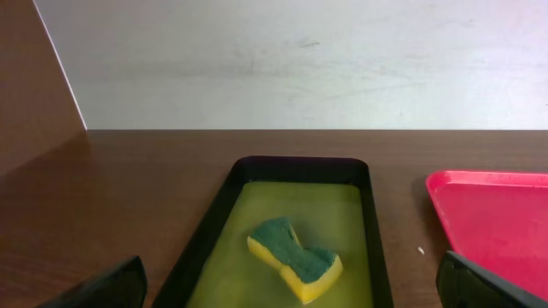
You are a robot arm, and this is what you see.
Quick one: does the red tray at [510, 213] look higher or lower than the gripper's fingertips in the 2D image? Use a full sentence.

In the 2D image, the red tray at [510, 213] appears higher than the gripper's fingertips.

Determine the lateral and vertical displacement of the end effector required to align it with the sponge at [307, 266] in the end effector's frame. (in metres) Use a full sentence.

In the gripper's own frame, pointing the fingers straight at the sponge at [307, 266] calls for a shift of 0.013 metres to the right and 0.134 metres down.

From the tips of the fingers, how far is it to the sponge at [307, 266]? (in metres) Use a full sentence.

From the end effector fingertips to the sponge at [307, 266] it is 0.191 metres.

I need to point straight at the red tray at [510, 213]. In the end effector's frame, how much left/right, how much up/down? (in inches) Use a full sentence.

In the gripper frame, pointing the fingers straight at the red tray at [510, 213] calls for a shift of 10.8 inches to the right and 5.7 inches down.

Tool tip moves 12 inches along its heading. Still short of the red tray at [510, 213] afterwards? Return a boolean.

False

